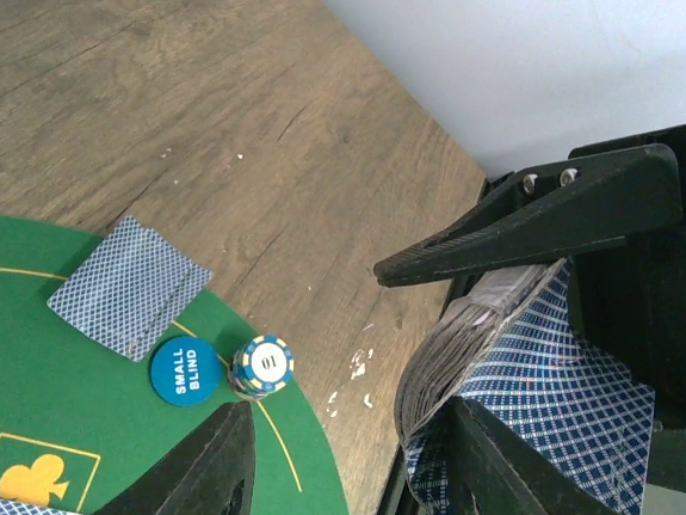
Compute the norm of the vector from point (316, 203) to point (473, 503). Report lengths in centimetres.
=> They're about 39.9 cm apart.
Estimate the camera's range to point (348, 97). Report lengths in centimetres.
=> Roughly 55.5 cm from the viewpoint.
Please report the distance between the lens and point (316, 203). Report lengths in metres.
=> About 0.465 m.
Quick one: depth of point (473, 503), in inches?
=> It's 3.1 in away.
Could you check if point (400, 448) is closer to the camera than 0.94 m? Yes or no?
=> Yes
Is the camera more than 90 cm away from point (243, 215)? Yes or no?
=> No
